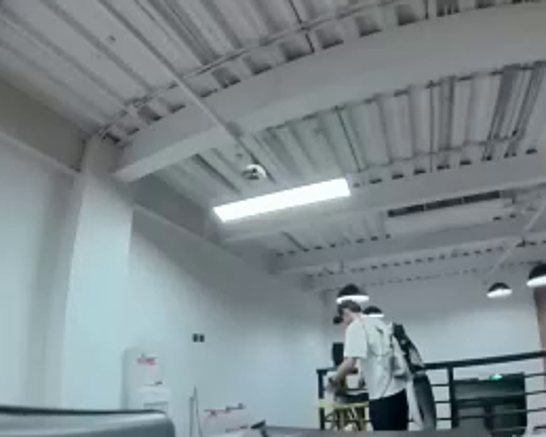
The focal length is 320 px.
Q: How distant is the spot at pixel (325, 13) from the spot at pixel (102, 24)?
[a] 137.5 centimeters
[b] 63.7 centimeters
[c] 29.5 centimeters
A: a
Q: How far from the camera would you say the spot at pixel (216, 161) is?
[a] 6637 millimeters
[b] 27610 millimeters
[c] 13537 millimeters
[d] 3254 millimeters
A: d
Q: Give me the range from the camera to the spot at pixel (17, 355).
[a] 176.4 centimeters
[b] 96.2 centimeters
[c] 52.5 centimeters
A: a
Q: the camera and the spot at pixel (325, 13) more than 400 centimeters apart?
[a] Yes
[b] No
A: b
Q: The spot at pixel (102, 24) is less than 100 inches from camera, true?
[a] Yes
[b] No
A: a
